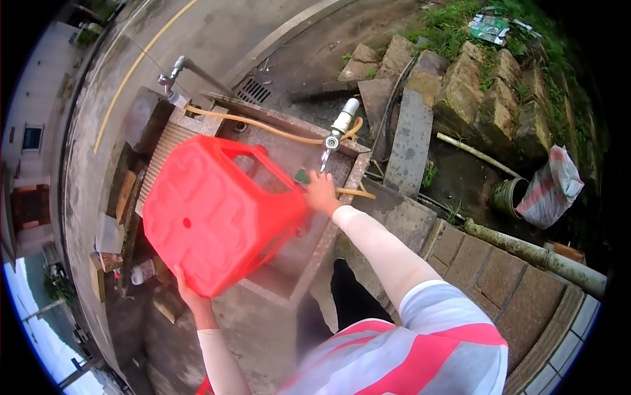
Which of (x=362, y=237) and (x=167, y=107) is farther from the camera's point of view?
(x=167, y=107)

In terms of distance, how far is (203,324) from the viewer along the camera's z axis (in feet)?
1.081

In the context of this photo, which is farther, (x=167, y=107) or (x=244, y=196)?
(x=167, y=107)

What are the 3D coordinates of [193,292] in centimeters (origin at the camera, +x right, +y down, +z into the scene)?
(-25.0, 20.7, 35.7)

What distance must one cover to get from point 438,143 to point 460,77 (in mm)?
588

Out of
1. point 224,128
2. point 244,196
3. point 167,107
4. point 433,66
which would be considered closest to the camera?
point 244,196

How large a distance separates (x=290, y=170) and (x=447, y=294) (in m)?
0.714

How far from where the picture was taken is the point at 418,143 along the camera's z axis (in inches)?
49.78

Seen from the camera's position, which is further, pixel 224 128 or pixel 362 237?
pixel 224 128

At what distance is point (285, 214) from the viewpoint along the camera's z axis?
46.0 centimetres

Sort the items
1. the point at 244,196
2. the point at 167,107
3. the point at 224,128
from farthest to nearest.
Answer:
1. the point at 224,128
2. the point at 167,107
3. the point at 244,196

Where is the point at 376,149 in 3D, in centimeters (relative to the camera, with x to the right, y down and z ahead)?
(53.6, -36.8, 147.7)

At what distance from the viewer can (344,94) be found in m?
1.571

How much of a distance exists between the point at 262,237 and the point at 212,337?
251 millimetres

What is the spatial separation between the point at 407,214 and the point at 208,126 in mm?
1141

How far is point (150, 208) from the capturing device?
1.198 feet

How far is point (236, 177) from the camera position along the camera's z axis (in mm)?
363

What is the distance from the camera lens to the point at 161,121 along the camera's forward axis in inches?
25.45

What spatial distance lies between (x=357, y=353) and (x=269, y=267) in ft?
2.193

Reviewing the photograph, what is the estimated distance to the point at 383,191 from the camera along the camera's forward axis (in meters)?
1.135

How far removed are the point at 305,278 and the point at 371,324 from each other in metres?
0.268

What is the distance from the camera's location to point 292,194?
0.564m

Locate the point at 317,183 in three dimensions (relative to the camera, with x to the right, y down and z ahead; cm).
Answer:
(2.7, -3.8, 55.5)
